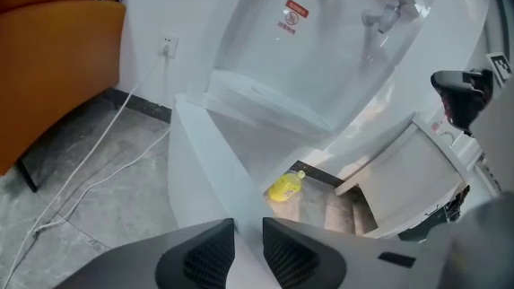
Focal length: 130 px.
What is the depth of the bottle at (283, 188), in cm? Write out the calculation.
True span ≈ 19.0 cm
Endpoints: (271, 198), (304, 172)
Apparent span = √((304 - 271)² + (198 - 172)²) = 42 px
Depth = focal length · true span / apparent span = 130 · 19.0 / 42 = 58.8 cm
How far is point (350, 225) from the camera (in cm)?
80.8
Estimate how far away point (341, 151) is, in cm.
79.0
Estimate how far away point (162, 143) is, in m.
0.598
